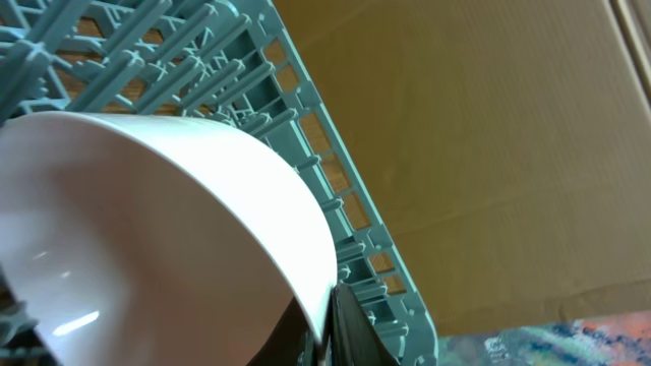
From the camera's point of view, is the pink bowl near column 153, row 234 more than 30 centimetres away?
no

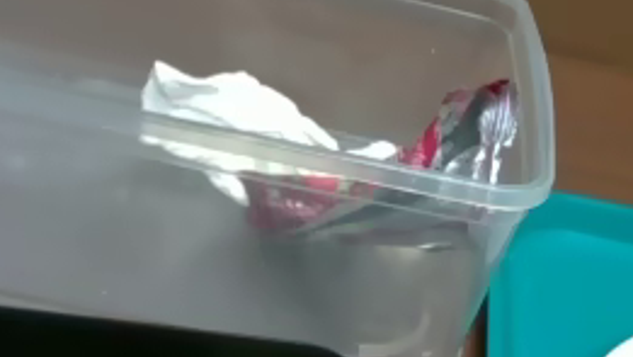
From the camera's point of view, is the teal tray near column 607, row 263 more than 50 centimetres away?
no

